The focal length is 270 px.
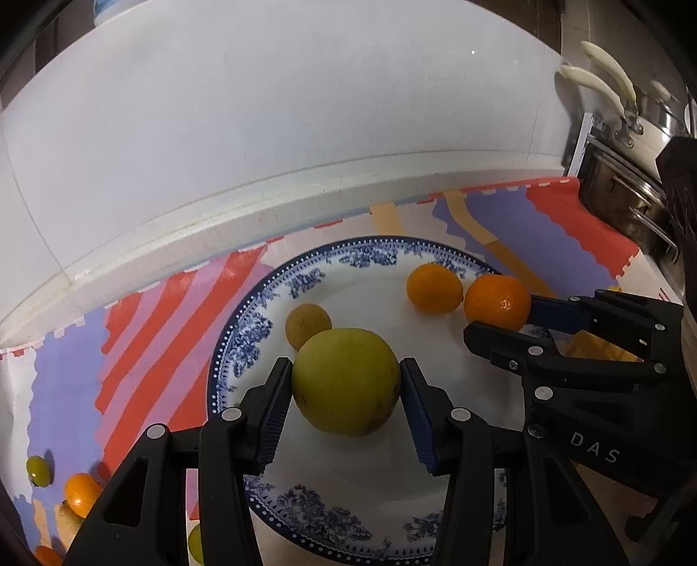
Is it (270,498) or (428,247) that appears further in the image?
(428,247)

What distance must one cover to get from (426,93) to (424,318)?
20.2 centimetres

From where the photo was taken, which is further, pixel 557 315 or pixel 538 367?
pixel 557 315

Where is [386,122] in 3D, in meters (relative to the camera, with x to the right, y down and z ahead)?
(0.036, -0.153, 0.199)

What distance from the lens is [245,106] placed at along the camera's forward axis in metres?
0.15

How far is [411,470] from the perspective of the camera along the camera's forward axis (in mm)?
109

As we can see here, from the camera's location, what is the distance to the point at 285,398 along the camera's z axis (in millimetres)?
99

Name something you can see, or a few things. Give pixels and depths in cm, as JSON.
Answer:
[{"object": "yellow-green apple", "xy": [346, 381], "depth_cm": 9.2}, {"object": "orange tangerine", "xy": [497, 300], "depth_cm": 12.6}, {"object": "small brownish-yellow fruit", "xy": [307, 325], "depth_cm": 14.8}, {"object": "white wall", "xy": [261, 130], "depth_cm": 16.7}, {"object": "blue-and-white plate", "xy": [244, 335], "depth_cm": 15.8}]

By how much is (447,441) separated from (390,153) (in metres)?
0.24

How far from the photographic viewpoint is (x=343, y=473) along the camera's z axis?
0.11 meters

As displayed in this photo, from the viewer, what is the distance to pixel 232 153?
171mm

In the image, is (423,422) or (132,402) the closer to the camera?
(423,422)

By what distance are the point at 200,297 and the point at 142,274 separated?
6.5 cm

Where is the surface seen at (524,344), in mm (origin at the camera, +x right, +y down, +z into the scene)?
(80, 22, 99)

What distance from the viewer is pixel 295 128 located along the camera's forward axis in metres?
0.18

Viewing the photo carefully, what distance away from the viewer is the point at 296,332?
0.486 ft

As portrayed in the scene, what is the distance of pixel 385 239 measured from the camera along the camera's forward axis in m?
0.21

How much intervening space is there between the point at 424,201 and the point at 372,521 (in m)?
0.27
